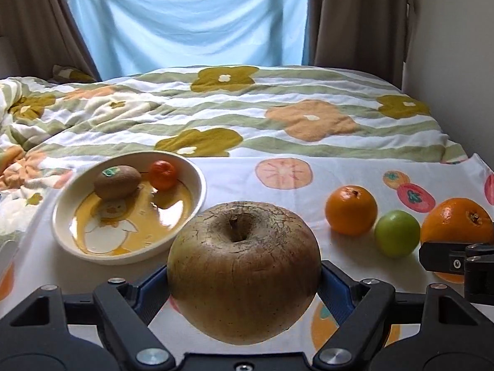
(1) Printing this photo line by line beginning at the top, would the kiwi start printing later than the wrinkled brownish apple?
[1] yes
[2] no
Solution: [2] no
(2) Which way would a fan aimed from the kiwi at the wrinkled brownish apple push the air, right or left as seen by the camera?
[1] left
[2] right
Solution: [2] right
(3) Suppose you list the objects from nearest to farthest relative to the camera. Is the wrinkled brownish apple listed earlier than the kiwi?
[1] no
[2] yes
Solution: [2] yes
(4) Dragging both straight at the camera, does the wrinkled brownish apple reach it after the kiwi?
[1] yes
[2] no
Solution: [2] no
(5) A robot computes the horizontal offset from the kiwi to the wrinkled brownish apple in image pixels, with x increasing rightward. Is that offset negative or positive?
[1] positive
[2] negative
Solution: [1] positive
